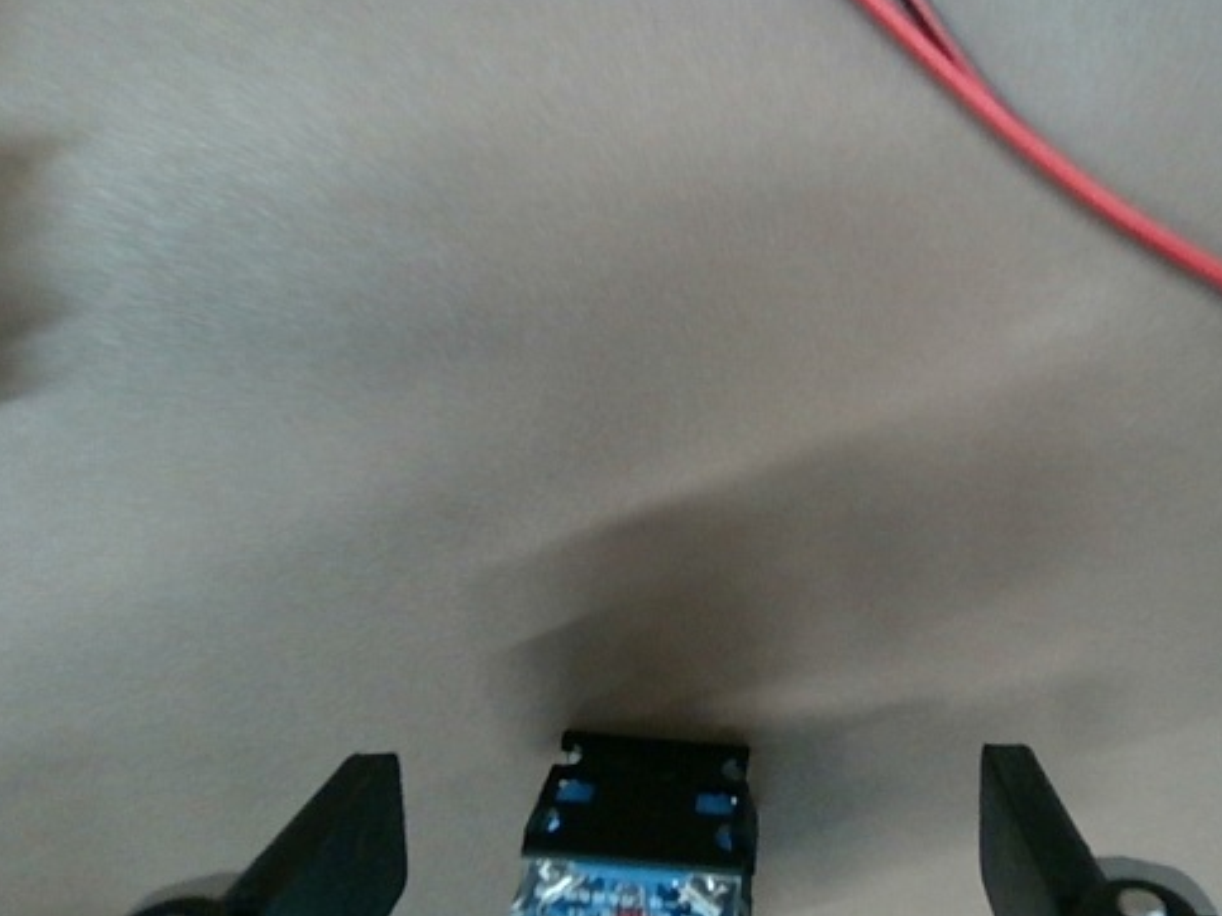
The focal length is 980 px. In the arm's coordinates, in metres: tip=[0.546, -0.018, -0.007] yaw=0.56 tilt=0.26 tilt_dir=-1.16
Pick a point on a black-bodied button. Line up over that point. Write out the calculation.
Black-bodied button: pixel (638, 861)
Where the gripper would land: (697, 771)
Gap right in the picture: about -0.006 m
Gap up in the picture: about 0.003 m
Picture right, in the arm's axes = (cos(yaw), sin(yaw)) = (cos(0.56), sin(0.56)) = (0.847, 0.531)
Picture up, in the arm's axes = (-sin(yaw), cos(yaw)) = (-0.531, 0.847)
Move = gap right * picture right + gap up * picture up = -0.006 * (0.847, 0.531) + 0.003 * (-0.531, 0.847) = (-0.007, -0.001) m
Target = tip + move = (0.546, -0.018) + (-0.007, -0.001) = (0.539, -0.019) m
Distance to move = sqrt((-0.007)^2 + (-0.001)^2) = 0.007 m
Lined up before moving (within 0.02 m)? 0.007 < 0.02, so yes
